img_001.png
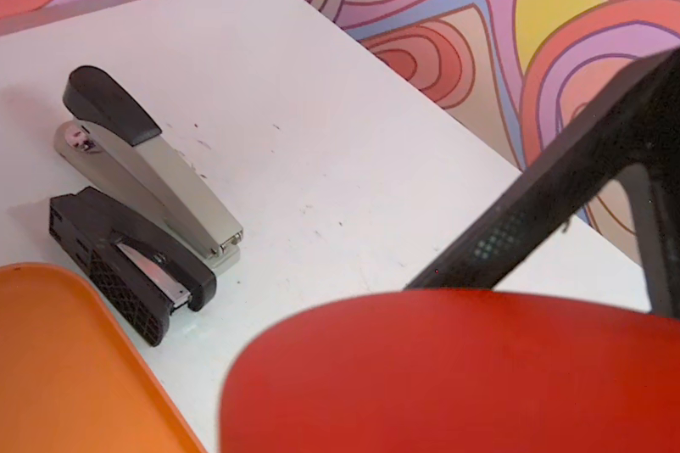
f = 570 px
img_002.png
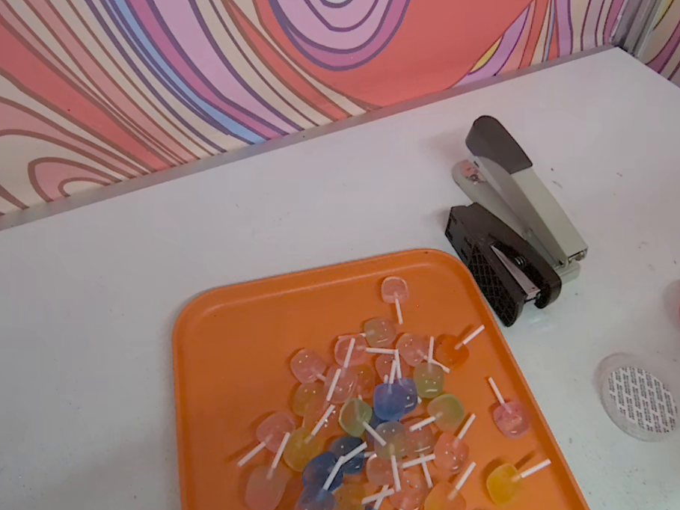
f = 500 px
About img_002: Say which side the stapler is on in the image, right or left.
right

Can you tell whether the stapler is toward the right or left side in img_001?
left

